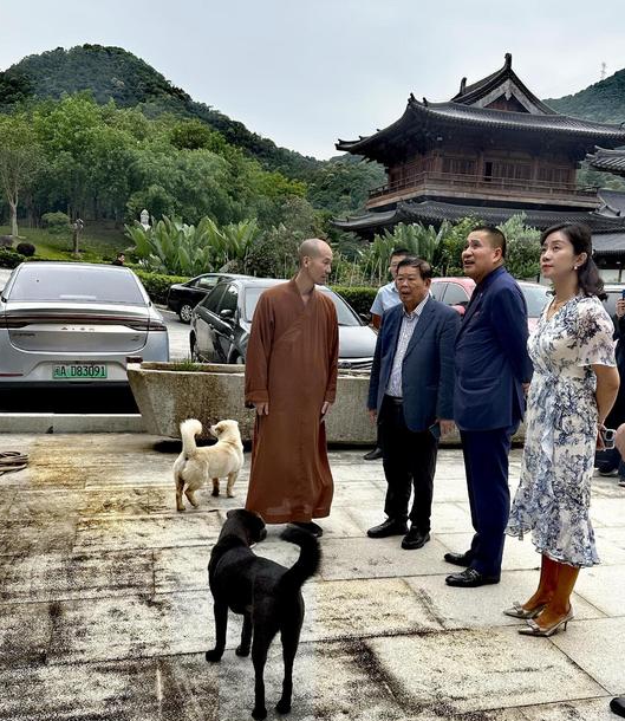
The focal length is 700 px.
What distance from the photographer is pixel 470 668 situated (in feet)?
9.08

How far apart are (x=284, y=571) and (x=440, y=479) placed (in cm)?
345

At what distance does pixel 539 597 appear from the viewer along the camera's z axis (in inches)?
126

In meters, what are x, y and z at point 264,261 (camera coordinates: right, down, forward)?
(-1.78, -3.67, 25.89)

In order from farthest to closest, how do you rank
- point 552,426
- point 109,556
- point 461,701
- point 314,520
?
1. point 314,520
2. point 109,556
3. point 552,426
4. point 461,701

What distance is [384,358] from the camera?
428 cm

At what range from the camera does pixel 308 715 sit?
243 cm

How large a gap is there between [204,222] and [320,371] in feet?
81.2

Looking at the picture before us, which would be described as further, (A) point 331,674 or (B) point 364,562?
(B) point 364,562

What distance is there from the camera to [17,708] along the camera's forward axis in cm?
247

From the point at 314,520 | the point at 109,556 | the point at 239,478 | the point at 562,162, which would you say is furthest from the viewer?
the point at 562,162

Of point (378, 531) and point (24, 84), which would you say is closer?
point (378, 531)

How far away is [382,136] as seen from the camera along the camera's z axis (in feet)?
116

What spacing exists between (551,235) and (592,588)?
1.85m

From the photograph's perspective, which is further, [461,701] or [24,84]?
[24,84]

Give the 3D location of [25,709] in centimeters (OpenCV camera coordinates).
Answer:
(-98, 119, 246)

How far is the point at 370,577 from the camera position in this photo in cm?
362

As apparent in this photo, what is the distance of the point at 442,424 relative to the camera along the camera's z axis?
3891 mm

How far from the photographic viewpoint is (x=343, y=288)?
21384 millimetres

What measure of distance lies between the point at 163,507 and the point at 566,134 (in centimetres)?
3362

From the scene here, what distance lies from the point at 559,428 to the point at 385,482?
2.55m

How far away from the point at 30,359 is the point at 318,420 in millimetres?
3176

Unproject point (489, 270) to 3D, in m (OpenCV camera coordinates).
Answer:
(0.92, -0.47, 3.54)
